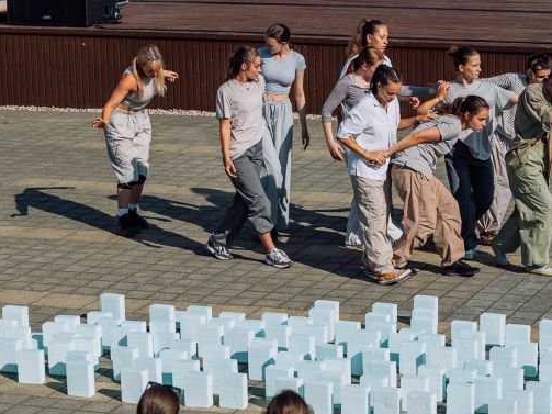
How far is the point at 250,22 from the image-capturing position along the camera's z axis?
33.9 m

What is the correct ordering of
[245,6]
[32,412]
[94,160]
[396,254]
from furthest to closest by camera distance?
[245,6]
[94,160]
[396,254]
[32,412]

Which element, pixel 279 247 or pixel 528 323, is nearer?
pixel 528 323

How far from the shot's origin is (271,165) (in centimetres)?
1851

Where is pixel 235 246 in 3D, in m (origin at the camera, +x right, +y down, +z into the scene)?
(-0.32, 0.31, 18.98)

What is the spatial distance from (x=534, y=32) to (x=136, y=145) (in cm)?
1346

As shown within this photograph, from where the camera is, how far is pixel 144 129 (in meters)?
19.3

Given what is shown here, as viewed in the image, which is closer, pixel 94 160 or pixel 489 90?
pixel 489 90

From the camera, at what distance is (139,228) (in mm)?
19648

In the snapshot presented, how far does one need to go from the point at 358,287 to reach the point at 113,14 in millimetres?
15159

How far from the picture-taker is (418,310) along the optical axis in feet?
50.0

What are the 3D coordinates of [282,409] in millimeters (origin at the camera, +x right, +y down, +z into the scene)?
(24, 755, 8974)

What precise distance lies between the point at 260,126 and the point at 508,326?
152 inches

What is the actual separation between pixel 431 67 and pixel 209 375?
14.1 metres

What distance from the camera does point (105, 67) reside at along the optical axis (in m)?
28.5

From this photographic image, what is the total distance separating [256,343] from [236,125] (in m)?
3.96

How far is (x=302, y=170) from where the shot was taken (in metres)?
23.1

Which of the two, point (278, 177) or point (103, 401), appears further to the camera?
point (278, 177)

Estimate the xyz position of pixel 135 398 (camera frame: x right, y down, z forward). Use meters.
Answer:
(-0.79, 1.08, 13.57)

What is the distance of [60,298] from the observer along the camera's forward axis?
16818 millimetres

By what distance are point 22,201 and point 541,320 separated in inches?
288

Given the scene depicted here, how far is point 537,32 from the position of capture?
3176 centimetres

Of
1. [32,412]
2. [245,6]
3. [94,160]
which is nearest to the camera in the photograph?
[32,412]
